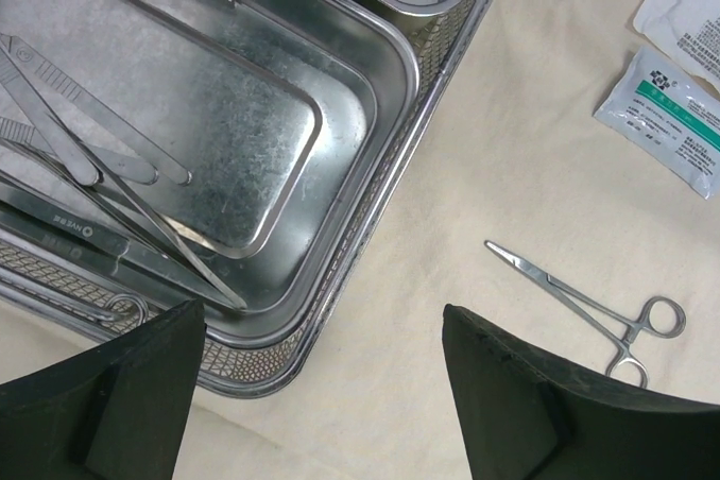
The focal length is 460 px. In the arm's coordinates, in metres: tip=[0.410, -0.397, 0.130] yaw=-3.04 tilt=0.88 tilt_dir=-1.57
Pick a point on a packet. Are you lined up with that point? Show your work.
Packet: pixel (660, 108)
Spot straight below the gripper: (309, 300)
Offset right in the picture ~ 0.212 m
Offset up in the picture ~ 0.107 m
Picture right, in the arm's axes = (cos(yaw), sin(yaw)) = (cos(-3.04), sin(-3.04)) = (-0.995, -0.101)
Picture up, in the arm's axes = (-sin(yaw), cos(yaw)) = (0.101, -0.995)
Move = offset right * picture right + offset up * picture up = 0.212 * (-0.995, -0.101) + 0.107 * (0.101, -0.995) = (-0.200, -0.128) m
Goal = tip + move = (0.410, -0.397) + (-0.200, -0.128) = (0.210, -0.525) m
Distance to move = sqrt((-0.200)**2 + (-0.128)**2) = 0.237 m
Lined up (within 0.02 m)? 0.237 >= 0.02, so no
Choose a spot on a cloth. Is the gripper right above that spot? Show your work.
Cloth: pixel (526, 177)
Spot straight below the gripper: (309, 300)
Offset right in the picture ~ 0.130 m
Offset up in the picture ~ 0.065 m
Picture right, in the arm's axes = (cos(yaw), sin(yaw)) = (cos(-3.04), sin(-3.04)) = (-0.995, -0.101)
Picture up, in the arm's axes = (-sin(yaw), cos(yaw)) = (0.101, -0.995)
Move = offset right * picture right + offset up * picture up = 0.130 * (-0.995, -0.101) + 0.065 * (0.101, -0.995) = (-0.123, -0.078) m
Goal = tip + move = (0.410, -0.397) + (-0.123, -0.078) = (0.287, -0.475) m
Distance to move = sqrt((-0.123)**2 + (-0.078)**2) = 0.146 m
Lined up (within 0.02 m)? 0.146 >= 0.02, so no
